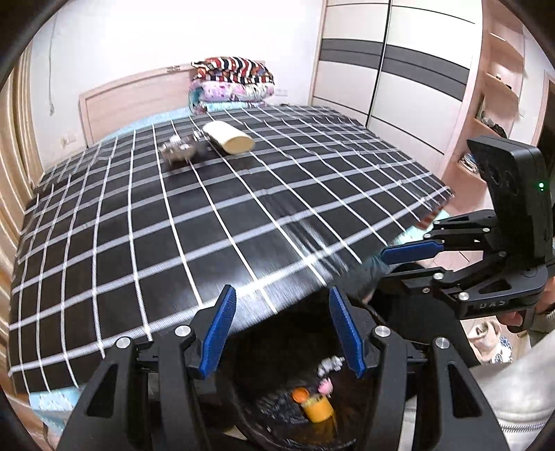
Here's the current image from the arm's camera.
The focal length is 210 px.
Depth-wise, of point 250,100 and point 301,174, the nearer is point 301,174.
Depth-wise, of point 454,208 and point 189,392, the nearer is point 189,392.
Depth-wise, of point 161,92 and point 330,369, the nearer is point 330,369.
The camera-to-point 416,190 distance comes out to 31.6 centimeters.
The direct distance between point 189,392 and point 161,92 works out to 208.4 centimeters.
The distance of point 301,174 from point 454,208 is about 199.6 centimeters.
